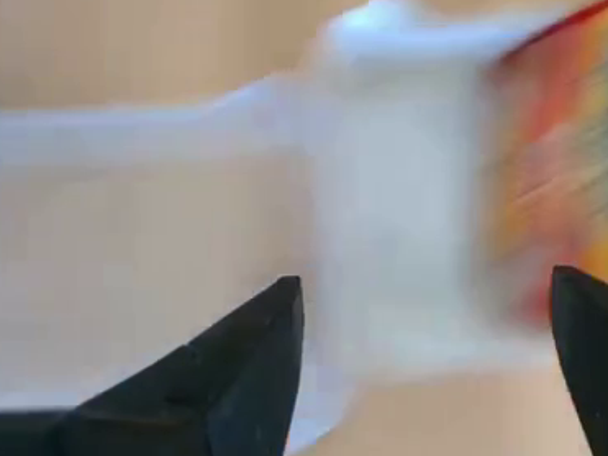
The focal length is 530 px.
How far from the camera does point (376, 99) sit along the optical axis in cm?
26.2

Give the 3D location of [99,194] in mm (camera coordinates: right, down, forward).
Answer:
(-98, -16, 271)

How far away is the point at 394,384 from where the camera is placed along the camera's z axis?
10.15 inches

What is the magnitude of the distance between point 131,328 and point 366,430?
0.121m

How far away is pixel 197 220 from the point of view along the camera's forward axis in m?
0.264

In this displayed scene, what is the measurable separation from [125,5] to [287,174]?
0.120m

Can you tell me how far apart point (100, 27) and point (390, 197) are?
169 mm

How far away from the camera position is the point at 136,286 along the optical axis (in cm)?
26.0

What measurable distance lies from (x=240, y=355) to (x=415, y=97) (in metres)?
0.214

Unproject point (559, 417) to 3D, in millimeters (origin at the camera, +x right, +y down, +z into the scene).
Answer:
(125, 93, 248)

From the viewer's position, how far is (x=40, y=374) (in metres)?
0.258

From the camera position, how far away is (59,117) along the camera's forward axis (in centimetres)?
27.6

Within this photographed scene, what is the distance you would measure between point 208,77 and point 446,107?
4.70 inches

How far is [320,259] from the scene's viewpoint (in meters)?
0.254

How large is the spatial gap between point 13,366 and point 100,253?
6.2 centimetres

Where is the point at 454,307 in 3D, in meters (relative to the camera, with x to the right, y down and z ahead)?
(0.073, 0.038, 0.251)

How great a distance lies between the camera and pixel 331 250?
0.835 feet

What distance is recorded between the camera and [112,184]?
0.889 feet
